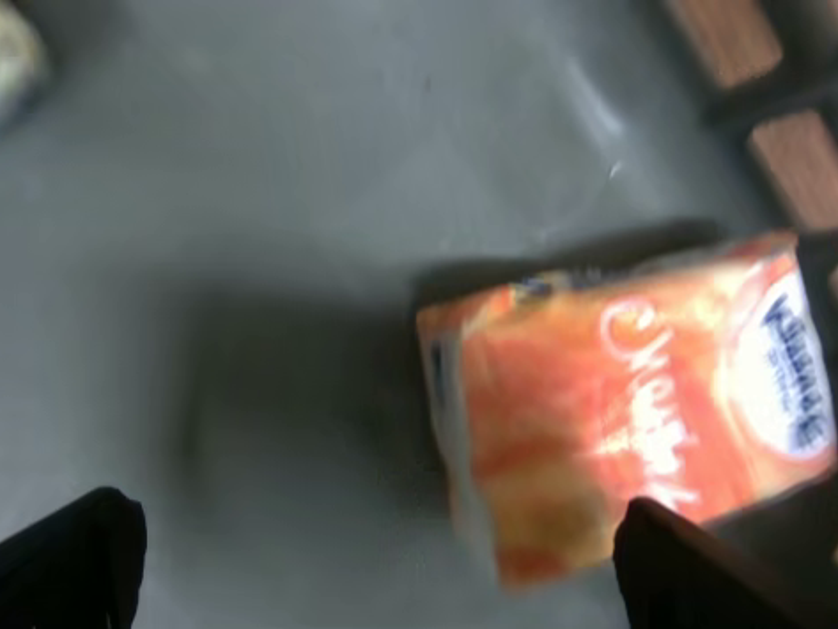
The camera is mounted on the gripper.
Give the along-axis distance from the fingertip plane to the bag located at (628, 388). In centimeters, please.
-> 1.6 centimeters
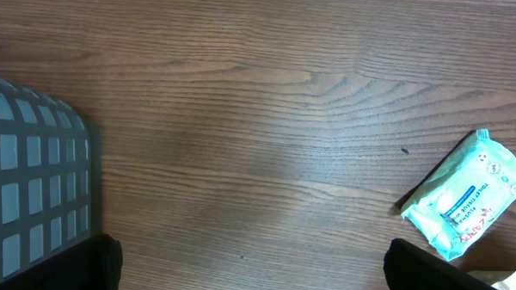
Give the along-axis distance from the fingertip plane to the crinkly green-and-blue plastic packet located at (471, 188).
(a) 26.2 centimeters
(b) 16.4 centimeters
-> (b) 16.4 centimeters
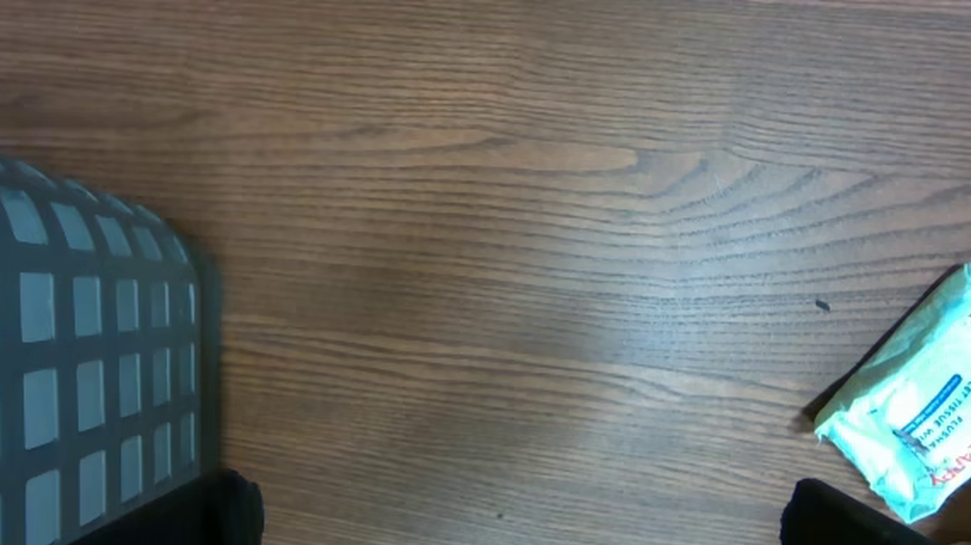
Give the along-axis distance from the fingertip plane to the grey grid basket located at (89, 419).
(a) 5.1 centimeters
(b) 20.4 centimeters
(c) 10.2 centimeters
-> (c) 10.2 centimeters
